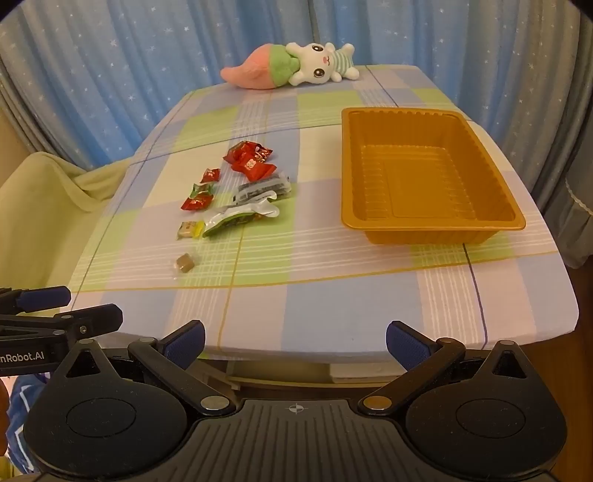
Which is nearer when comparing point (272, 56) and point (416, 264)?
point (416, 264)

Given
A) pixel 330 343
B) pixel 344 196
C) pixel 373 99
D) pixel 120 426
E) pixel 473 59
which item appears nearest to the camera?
pixel 120 426

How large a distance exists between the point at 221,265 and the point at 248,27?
2.887 ft

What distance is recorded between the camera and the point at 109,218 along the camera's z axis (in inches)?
18.51

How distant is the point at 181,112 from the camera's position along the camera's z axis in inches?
27.64

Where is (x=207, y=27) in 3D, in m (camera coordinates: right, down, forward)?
(-0.295, -0.772, 0.664)

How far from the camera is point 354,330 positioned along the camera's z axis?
10.79 inches

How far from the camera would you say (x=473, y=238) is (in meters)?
0.29

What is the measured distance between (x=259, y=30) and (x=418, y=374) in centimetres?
107.8

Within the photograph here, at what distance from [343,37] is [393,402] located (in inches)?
40.82

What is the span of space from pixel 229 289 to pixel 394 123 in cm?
37.1

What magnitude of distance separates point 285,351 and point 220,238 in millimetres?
187

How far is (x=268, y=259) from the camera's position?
1.133ft

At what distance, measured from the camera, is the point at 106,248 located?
420 mm

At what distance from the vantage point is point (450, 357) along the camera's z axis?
0.07 meters

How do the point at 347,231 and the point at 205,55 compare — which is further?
the point at 205,55

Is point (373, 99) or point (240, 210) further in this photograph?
point (373, 99)

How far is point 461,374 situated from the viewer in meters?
0.07

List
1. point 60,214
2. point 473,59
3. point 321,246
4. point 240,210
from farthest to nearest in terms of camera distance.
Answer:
point 60,214 → point 473,59 → point 240,210 → point 321,246

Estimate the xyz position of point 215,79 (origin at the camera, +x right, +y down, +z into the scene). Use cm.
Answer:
(-28.7, -64.3, 82.9)

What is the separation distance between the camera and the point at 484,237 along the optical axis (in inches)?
11.06

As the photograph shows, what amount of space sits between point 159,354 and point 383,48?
1.01m

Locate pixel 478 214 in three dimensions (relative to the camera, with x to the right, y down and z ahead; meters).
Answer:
(0.251, -0.057, 0.317)
